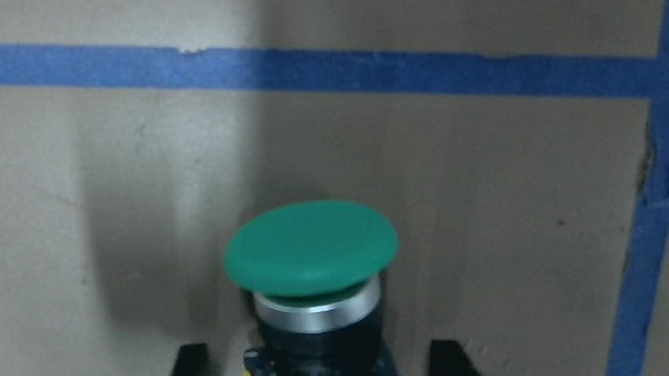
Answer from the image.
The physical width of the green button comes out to 3.8 cm.
